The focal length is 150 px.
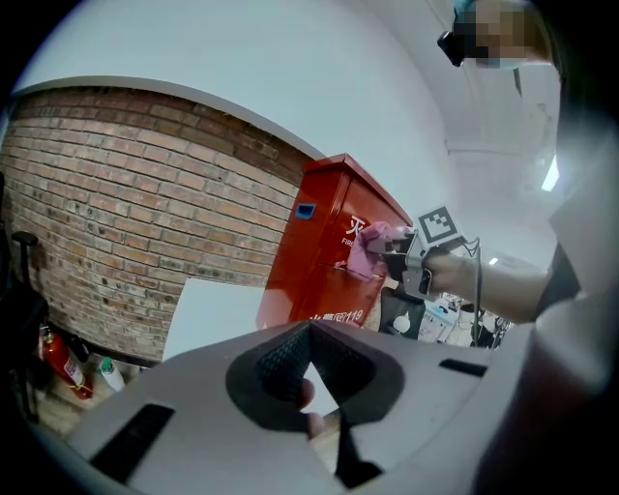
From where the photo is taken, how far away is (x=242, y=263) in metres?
0.646

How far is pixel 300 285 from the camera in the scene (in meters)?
0.297

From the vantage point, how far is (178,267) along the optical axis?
502 mm

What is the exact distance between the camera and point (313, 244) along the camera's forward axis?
11.50 inches

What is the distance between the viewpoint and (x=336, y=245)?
0.990ft

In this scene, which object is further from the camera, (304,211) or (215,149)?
(215,149)

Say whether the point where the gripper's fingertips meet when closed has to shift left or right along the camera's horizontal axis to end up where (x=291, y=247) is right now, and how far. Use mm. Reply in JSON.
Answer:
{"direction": "left", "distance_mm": 49}

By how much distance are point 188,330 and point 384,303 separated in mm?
1333

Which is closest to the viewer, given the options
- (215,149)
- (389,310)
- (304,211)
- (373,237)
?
(373,237)

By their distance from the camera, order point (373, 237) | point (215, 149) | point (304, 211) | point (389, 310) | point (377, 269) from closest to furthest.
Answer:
point (373, 237)
point (304, 211)
point (377, 269)
point (215, 149)
point (389, 310)

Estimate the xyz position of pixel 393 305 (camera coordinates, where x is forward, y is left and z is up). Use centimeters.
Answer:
(114.5, -75.4, -51.1)

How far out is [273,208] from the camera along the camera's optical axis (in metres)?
0.644

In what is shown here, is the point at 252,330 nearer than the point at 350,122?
Yes

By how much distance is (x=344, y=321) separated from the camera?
406 mm

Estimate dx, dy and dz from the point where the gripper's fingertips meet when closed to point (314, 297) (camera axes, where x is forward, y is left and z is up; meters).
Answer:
(0.203, -0.007, -0.054)

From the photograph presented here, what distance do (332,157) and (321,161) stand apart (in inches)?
1.54

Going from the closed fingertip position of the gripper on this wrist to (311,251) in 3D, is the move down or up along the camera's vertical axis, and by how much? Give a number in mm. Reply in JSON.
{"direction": "up", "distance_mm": 47}

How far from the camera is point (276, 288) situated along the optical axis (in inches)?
15.00

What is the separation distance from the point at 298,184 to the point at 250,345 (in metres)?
0.701

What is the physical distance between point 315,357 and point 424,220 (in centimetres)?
25.6

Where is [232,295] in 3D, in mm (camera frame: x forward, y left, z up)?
(566, 320, -199)

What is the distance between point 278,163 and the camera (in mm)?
591

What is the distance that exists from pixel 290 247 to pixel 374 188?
245 mm

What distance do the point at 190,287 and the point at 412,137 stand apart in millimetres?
1655

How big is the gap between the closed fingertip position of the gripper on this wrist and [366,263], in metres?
0.247

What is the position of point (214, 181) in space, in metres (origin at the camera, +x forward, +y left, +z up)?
(0.490, 0.370, 0.266)

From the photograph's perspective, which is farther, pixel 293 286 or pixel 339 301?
pixel 339 301
